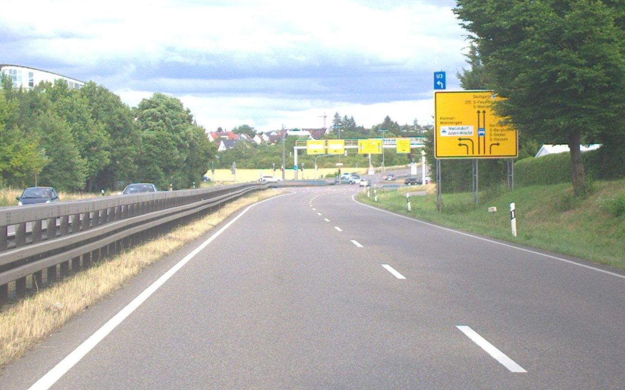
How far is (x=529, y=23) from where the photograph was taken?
5165 cm

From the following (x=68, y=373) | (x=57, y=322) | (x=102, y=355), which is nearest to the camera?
(x=68, y=373)

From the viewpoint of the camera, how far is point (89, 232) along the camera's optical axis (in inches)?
961

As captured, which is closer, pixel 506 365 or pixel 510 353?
pixel 506 365

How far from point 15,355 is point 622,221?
36.3 meters

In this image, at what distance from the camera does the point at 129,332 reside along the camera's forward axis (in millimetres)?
15386

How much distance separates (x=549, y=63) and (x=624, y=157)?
87.9ft

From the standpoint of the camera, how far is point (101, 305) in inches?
711

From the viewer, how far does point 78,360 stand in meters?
13.0

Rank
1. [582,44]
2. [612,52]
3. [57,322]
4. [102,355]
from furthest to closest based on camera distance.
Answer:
[582,44], [612,52], [57,322], [102,355]

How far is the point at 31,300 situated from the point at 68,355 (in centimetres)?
505

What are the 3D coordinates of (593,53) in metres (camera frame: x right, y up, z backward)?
(9.10, 4.57, -51.05)

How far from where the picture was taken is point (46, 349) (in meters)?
13.8

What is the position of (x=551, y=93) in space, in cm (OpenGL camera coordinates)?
(806, 340, -5320)

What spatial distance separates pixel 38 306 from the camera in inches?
675

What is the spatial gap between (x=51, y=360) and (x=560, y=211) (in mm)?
46027

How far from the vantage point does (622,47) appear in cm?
5066

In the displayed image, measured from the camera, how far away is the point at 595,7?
50.0 m

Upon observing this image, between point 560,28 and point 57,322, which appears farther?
point 560,28

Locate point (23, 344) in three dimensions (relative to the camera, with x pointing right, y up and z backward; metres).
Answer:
(-2.46, -1.27, -13.31)

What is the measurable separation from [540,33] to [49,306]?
39.0 metres

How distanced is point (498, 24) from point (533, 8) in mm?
2946

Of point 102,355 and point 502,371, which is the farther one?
point 102,355
